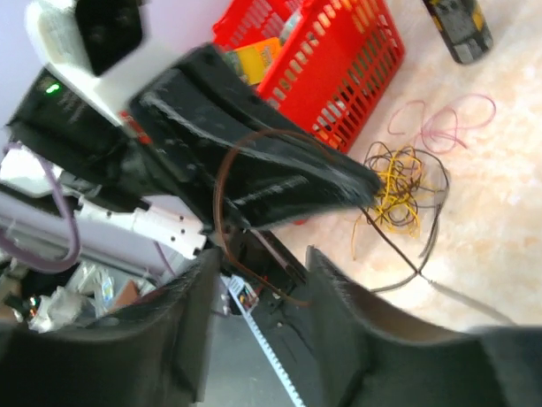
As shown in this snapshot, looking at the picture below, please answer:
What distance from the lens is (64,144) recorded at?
8.75 inches

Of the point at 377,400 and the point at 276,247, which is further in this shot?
the point at 276,247

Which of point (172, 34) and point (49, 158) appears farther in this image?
point (172, 34)

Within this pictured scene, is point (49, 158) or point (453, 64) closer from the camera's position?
point (49, 158)

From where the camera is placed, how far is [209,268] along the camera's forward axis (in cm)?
13.0

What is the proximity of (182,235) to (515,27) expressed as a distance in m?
0.588

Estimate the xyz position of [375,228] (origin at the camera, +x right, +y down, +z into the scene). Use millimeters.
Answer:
(159, 39, 529)

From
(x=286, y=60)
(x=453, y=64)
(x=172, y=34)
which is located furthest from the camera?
(x=172, y=34)

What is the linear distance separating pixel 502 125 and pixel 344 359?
1.622 ft

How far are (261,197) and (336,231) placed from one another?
403mm

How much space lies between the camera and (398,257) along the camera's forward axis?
1.580 feet

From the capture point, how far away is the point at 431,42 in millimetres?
614

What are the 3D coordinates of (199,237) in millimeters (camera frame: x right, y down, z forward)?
(-114, 54, 552)

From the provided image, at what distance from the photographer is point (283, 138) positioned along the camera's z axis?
0.580 feet

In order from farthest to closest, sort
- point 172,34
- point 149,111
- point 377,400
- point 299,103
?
point 172,34, point 299,103, point 149,111, point 377,400

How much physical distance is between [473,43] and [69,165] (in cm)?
54.9

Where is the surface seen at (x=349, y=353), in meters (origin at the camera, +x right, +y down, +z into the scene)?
(0.018, 0.035, 0.080)

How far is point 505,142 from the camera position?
446 mm

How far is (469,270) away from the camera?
410 mm

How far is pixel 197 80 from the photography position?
0.178m

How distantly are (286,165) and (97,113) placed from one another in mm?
135

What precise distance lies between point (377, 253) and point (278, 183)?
1.205ft

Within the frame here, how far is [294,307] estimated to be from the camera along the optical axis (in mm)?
563
